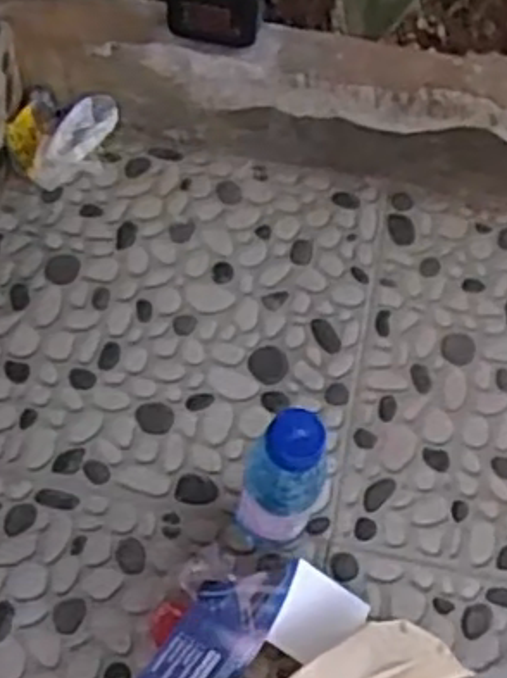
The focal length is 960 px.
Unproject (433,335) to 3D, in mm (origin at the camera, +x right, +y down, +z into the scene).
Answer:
(189, -4, 1017)

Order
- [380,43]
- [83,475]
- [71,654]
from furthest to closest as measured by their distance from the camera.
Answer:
[380,43], [83,475], [71,654]

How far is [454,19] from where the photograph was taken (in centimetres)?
111.3

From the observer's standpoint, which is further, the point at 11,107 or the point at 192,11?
the point at 11,107

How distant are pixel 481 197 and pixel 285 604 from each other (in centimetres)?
51.8

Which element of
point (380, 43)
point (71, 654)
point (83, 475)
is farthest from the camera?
point (380, 43)

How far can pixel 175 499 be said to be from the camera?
907 mm

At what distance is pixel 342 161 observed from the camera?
108.0 centimetres

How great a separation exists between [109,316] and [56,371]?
0.083 meters

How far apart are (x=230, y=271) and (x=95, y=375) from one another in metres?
0.187

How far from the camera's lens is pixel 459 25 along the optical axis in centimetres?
111.7

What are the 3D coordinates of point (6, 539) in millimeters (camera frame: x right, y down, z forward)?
(-228, 183, 880)

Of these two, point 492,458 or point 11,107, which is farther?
point 11,107

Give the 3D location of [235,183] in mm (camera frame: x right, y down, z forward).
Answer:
(-21, -177, 1094)

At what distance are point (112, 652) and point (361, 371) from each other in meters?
0.369

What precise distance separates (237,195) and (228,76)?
0.137 m

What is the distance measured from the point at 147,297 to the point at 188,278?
49mm

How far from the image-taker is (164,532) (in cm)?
88.9

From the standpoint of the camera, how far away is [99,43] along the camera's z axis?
99.8 centimetres

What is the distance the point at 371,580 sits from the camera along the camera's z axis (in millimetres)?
886

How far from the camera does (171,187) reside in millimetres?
1090

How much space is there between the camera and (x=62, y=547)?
2.885 feet

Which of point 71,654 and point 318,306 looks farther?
point 318,306
